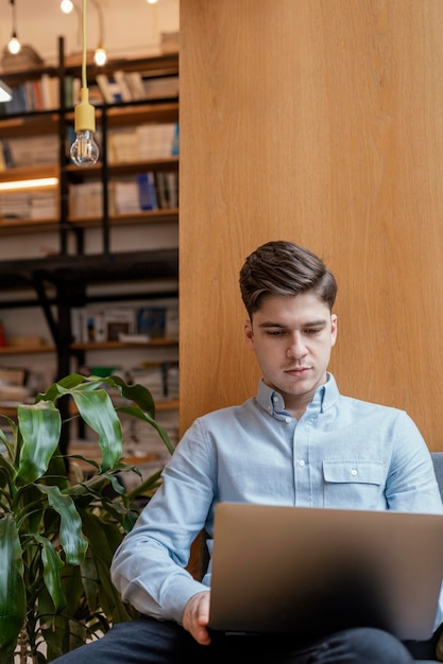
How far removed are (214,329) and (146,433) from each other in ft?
8.69

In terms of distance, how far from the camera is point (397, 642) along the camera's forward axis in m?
0.98

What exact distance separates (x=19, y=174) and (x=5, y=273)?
766 mm

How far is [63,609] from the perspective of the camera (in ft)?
5.68

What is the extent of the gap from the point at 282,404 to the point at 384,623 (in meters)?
0.57

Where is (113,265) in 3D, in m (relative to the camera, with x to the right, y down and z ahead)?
(-0.64, -0.39, 4.34)

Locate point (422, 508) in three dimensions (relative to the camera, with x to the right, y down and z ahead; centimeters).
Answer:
(39, 34, 140)

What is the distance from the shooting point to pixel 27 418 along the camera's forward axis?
148cm

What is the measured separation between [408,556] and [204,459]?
0.59 m

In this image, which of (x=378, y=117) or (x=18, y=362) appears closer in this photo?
(x=378, y=117)

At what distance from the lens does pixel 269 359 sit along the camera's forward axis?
1.53 metres

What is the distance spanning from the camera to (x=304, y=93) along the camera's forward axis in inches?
74.7

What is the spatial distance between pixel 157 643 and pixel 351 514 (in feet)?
1.50

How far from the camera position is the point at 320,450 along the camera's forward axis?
1497mm

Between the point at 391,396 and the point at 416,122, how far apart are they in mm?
689

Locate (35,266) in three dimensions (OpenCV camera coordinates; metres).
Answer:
(-1.11, -0.39, 4.36)

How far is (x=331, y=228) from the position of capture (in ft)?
6.05

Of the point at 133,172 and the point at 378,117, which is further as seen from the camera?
the point at 133,172

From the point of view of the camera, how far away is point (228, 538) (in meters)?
1.03

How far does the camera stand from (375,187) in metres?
1.84

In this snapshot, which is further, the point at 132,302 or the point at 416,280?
the point at 132,302
